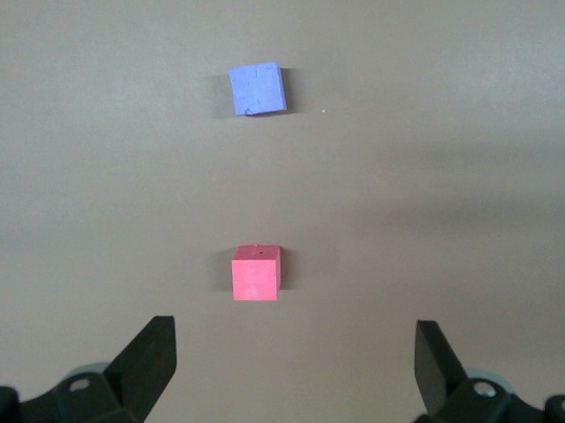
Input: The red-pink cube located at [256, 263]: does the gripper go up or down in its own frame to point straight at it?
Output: down
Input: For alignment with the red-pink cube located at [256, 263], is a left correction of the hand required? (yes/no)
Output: yes
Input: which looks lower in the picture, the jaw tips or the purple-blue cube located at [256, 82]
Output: the jaw tips
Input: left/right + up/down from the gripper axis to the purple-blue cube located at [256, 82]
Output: left 7.1 cm, then up 16.4 cm
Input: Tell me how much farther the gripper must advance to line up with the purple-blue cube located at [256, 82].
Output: approximately 35.6 cm
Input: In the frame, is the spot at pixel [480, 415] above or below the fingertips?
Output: below
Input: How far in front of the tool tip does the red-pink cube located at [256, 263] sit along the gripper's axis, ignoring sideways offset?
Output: approximately 38.1 cm
